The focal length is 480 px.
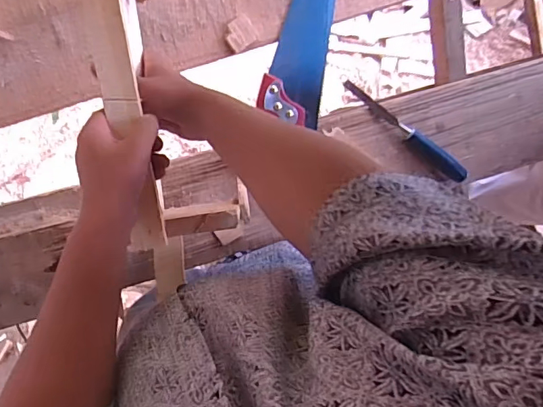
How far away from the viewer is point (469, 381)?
19.5cm

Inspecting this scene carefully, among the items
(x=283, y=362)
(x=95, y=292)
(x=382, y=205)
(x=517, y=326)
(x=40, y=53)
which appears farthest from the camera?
(x=40, y=53)

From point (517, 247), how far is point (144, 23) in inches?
21.74

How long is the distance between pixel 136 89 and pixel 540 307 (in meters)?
0.40

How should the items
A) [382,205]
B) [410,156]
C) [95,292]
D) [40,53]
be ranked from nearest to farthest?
1. [382,205]
2. [95,292]
3. [40,53]
4. [410,156]

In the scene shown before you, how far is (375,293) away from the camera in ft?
0.98

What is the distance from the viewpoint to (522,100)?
831mm

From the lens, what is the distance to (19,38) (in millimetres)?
590

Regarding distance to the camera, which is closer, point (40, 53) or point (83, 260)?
point (83, 260)

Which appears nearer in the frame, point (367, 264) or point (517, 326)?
point (517, 326)

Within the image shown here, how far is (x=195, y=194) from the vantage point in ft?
2.22

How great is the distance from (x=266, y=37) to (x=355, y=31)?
3.786ft

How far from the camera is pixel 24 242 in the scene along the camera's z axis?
1.907 feet

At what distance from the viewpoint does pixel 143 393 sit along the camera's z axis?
33.2 cm

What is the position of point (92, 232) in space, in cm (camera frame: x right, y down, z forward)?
(-16.0, 2.6, 40.9)

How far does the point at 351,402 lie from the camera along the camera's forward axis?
0.23 m

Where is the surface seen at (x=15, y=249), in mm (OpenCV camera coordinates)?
(-330, 59, 578)

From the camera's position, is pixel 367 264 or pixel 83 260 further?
pixel 83 260

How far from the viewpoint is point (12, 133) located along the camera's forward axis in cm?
138.2

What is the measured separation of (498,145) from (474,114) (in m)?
0.07

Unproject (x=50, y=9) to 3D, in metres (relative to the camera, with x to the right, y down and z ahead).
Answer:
(-0.286, -0.250, 0.601)

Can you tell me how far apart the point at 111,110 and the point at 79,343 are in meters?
0.24

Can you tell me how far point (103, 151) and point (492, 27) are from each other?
1792 mm
